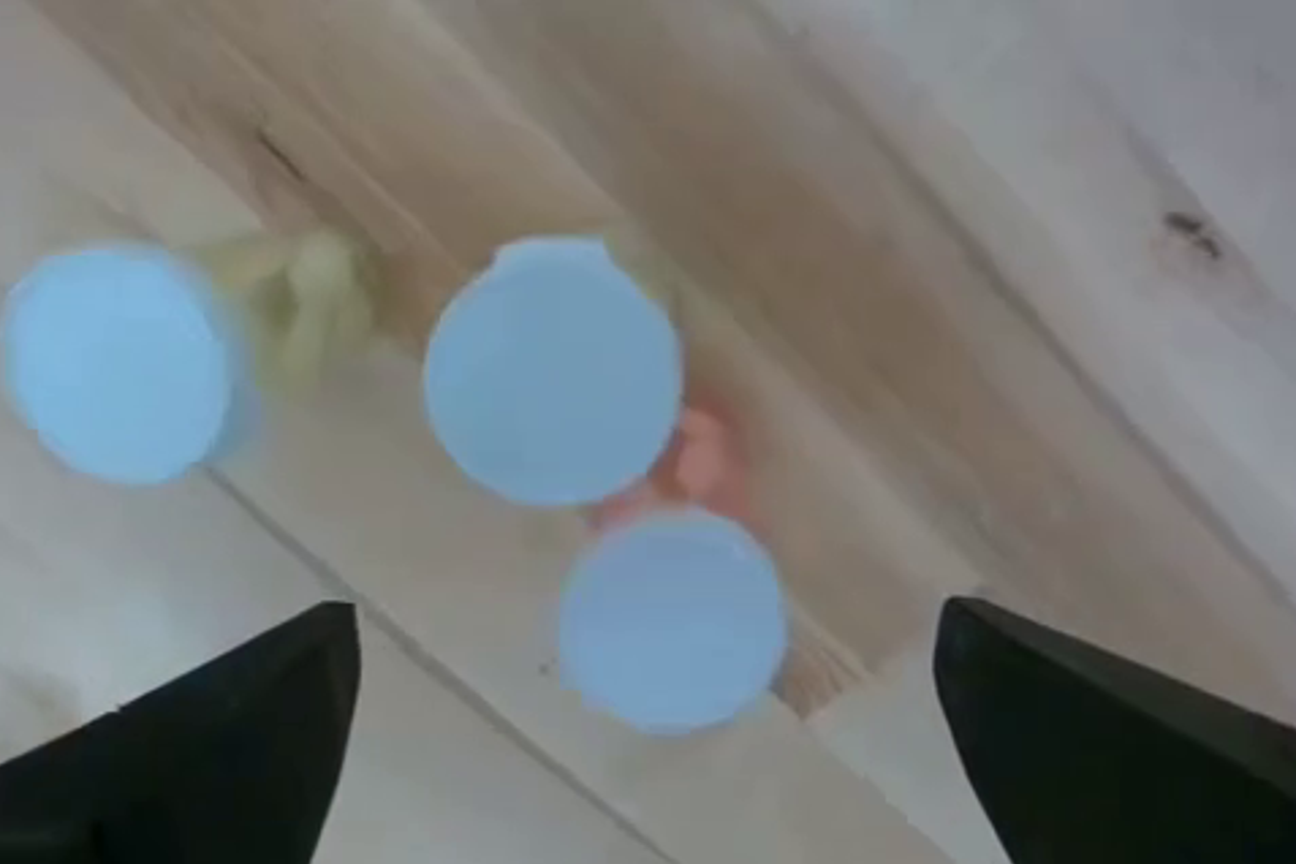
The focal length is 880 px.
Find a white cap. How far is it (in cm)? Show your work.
Location: (555, 343)
Opposite edges: (466, 289), (645, 468)
Size in pixels = √((645 - 466)² + (468 - 289)²) = 253 px
True size ≈ 2.5 cm
Depth = focal length · true size / size in pixels = 880 · 2.5 / 253 = 8.7 cm
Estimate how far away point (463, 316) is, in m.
0.086
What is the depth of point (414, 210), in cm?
14.3
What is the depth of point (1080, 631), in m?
0.156
